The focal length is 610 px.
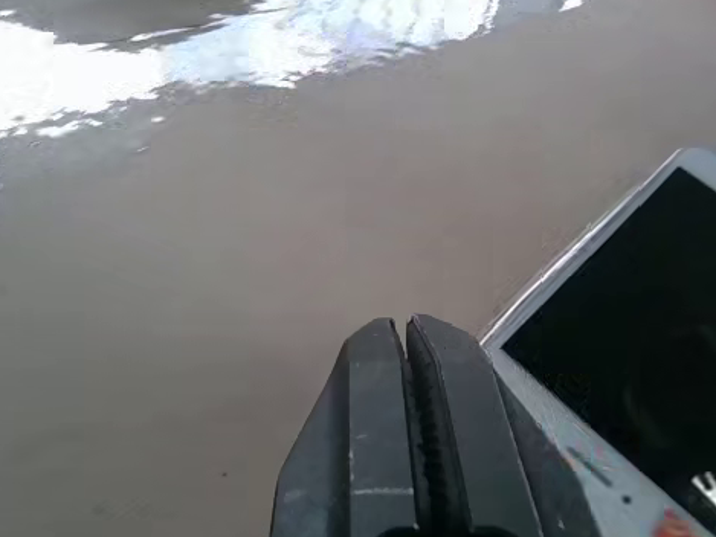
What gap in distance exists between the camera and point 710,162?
0.181 m

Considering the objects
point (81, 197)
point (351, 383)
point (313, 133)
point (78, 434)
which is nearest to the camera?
point (351, 383)

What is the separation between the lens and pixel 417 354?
0.264 ft

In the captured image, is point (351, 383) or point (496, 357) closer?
point (351, 383)

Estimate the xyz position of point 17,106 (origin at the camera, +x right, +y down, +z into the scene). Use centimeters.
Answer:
(-8.5, -4.1, 15.0)

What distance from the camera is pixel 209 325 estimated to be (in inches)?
4.67

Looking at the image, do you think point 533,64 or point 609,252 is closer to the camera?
point 609,252

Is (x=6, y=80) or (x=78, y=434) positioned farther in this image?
(x=6, y=80)

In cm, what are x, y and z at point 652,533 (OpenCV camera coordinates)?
(5.1, 4.6, 10.3)

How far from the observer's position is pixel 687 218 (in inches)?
6.37

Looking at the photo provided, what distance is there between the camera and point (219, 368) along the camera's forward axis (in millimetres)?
112

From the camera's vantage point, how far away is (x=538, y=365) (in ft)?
0.395

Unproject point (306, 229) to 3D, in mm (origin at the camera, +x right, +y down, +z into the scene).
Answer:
(-12, -9, 145)

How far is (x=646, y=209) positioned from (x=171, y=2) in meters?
0.160

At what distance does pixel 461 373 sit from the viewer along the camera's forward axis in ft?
0.241

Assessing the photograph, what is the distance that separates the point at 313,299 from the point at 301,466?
0.223 feet

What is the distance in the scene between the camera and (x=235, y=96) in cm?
17.5

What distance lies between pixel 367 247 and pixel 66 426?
7.6 centimetres

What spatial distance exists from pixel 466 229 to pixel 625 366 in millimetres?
54

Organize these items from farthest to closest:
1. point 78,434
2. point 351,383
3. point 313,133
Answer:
point 313,133
point 78,434
point 351,383

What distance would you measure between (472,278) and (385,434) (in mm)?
88

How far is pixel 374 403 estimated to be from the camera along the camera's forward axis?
0.070m

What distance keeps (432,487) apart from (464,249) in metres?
0.099
